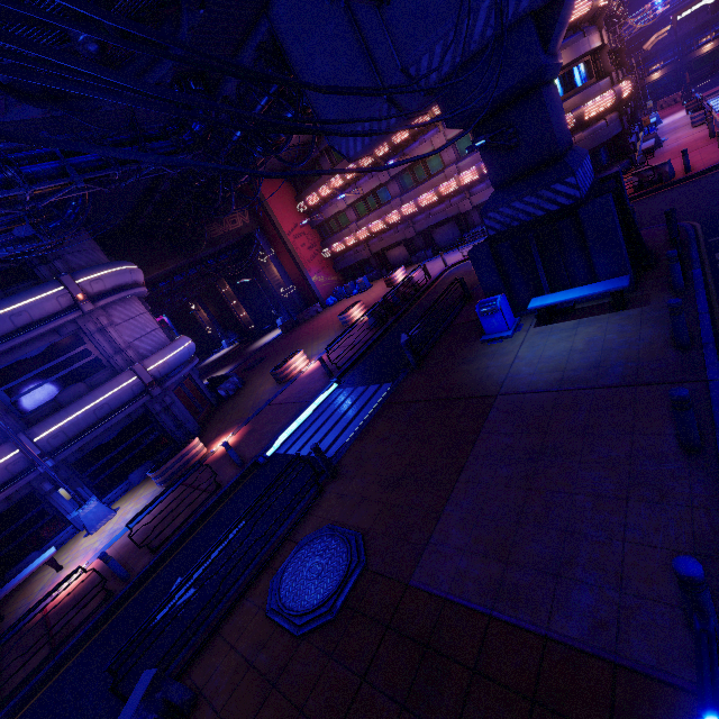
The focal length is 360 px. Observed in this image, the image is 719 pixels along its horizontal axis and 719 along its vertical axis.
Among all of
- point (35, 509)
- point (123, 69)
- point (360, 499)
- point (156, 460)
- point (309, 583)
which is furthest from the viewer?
point (156, 460)

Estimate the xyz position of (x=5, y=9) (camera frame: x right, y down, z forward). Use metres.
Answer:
(-6.86, -6.77, 6.95)

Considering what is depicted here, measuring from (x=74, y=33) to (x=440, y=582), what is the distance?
13.4 meters

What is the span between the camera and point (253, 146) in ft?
60.1

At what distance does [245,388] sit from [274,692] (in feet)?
61.5

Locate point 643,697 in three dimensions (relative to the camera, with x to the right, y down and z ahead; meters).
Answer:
(2.80, 3.34, 3.55)

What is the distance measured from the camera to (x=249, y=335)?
141 feet

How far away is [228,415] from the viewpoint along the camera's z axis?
19469mm

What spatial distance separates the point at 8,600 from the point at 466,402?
690 inches

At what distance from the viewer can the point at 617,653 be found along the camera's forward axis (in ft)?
12.8

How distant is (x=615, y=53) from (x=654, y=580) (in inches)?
1683

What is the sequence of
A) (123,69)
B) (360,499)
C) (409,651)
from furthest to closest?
(123,69), (360,499), (409,651)

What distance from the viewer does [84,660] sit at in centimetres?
843

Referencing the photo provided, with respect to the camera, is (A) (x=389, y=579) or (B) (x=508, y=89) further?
(B) (x=508, y=89)

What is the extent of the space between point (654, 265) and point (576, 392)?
6.19 meters

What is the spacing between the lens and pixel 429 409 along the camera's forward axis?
10.0 meters

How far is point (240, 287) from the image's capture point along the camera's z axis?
4006cm

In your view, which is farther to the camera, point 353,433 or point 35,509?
point 35,509

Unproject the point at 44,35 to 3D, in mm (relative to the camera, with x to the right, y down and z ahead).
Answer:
(-7060, -7262, 8055)

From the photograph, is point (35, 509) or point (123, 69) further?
point (35, 509)

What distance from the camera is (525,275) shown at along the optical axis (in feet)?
37.8

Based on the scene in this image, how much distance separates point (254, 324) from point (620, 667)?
41.0 metres

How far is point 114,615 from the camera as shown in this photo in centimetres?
938
